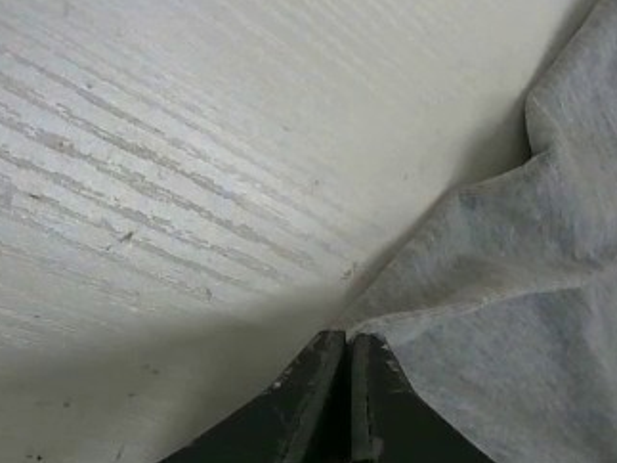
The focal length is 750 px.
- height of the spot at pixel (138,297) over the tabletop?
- Approximately 0.0 cm
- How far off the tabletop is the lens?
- Approximately 13.2 cm
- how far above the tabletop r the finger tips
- Approximately 2.0 cm
